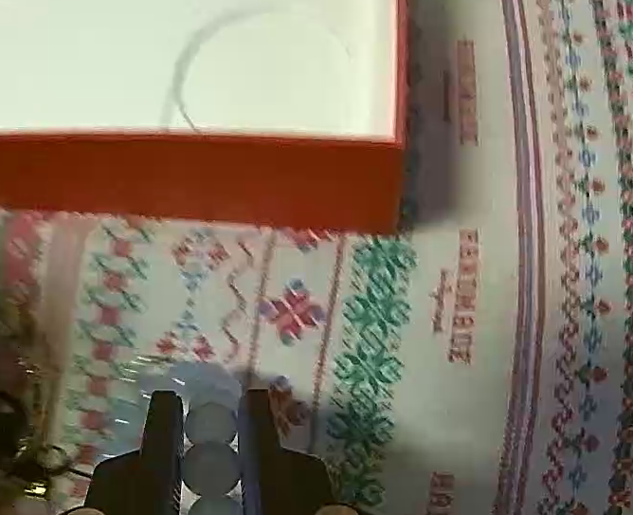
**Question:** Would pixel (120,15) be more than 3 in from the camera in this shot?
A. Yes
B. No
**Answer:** A

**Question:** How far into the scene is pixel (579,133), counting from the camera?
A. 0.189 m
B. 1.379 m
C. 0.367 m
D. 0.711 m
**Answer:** A

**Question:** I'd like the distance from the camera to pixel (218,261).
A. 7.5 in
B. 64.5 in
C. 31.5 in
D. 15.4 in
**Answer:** A

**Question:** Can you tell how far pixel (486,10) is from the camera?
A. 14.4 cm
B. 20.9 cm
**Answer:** B

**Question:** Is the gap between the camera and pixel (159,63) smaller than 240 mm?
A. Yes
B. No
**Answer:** A

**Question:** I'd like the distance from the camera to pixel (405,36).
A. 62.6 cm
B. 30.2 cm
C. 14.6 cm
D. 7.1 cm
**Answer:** C

